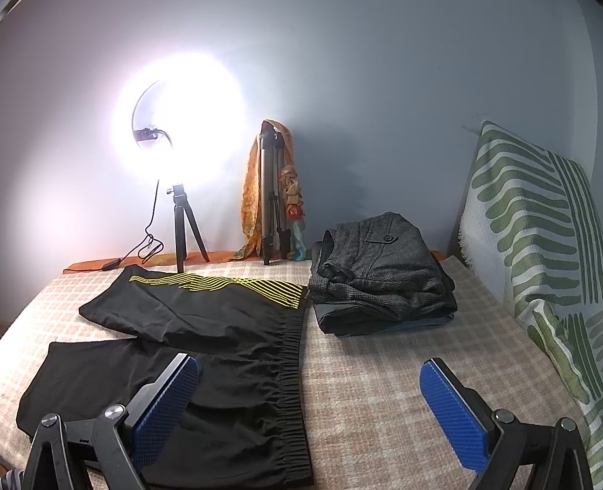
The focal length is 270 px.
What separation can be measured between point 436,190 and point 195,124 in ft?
2.057

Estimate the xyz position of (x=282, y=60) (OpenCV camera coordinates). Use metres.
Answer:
(-0.043, -0.421, 0.504)

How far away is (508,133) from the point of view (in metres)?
0.525

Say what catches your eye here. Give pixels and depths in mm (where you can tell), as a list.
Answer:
- scarf [251, 200]: 607 mm
- waistband [292, 390]: 295 mm
- striped pillow [543, 219]
- bare bedspread [383, 368]: 336 mm

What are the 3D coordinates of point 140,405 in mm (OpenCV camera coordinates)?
(-53, 50, 63)

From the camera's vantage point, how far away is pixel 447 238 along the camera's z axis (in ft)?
2.344

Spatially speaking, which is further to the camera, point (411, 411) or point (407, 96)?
point (407, 96)

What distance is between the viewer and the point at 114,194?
1.978 feet

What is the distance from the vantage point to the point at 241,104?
1.786 ft

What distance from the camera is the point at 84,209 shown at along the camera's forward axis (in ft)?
1.999

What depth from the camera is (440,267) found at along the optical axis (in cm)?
42.6

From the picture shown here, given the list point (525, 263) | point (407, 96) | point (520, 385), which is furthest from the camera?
point (407, 96)

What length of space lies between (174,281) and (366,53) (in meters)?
0.681

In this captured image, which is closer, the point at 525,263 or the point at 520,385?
the point at 520,385

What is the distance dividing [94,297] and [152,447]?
61.1 centimetres

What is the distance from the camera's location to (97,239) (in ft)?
2.140

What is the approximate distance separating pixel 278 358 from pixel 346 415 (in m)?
0.123

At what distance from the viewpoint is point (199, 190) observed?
0.625 m
